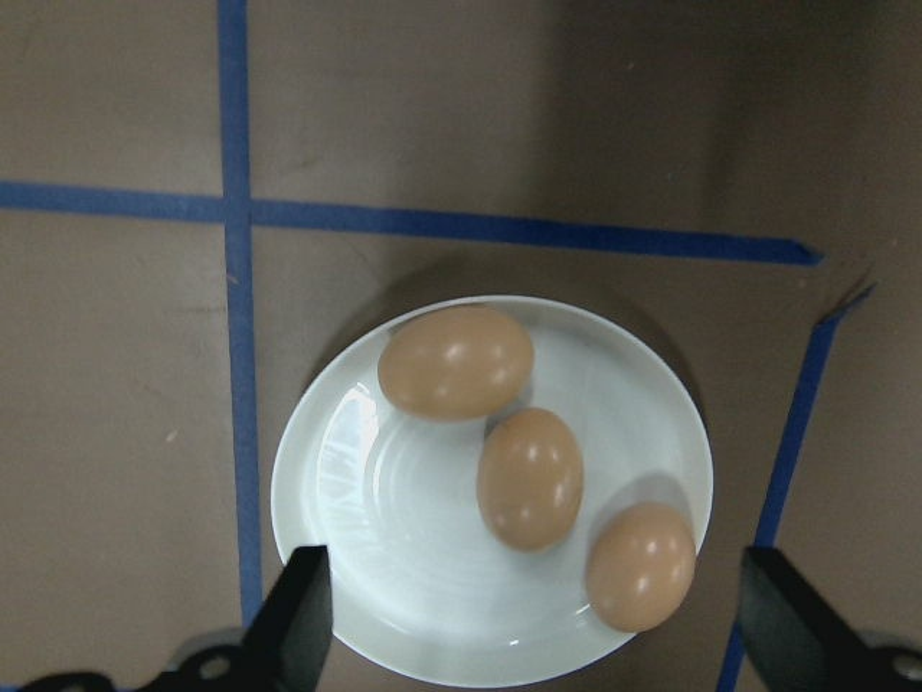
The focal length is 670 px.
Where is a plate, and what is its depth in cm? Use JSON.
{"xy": [376, 534], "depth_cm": 29.7}
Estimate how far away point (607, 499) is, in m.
0.294
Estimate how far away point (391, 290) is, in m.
0.264
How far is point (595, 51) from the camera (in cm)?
23.7
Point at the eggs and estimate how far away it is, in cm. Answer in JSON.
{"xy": [529, 477], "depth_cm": 25.8}
